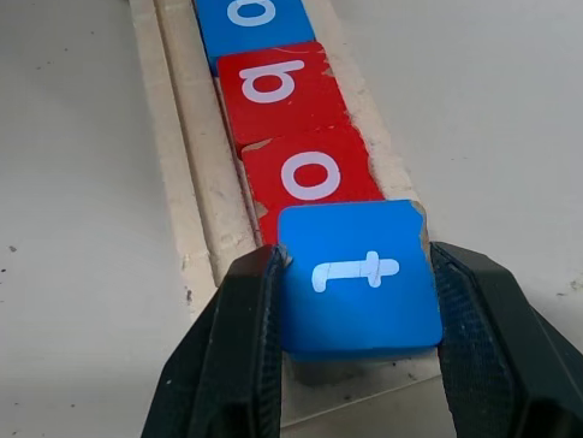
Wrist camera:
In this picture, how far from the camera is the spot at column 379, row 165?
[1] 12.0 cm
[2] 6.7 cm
1
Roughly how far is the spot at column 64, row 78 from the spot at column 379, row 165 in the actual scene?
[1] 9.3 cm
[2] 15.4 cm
1
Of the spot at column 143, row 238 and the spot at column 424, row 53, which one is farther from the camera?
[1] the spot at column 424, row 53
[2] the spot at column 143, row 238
1
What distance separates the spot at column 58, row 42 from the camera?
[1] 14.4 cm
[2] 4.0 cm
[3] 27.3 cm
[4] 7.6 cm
1
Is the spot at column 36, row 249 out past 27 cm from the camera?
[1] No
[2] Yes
1
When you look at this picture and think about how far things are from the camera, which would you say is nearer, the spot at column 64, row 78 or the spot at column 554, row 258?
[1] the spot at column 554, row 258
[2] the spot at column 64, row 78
1
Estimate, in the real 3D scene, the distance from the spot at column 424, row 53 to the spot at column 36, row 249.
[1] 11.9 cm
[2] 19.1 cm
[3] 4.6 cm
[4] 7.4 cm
1
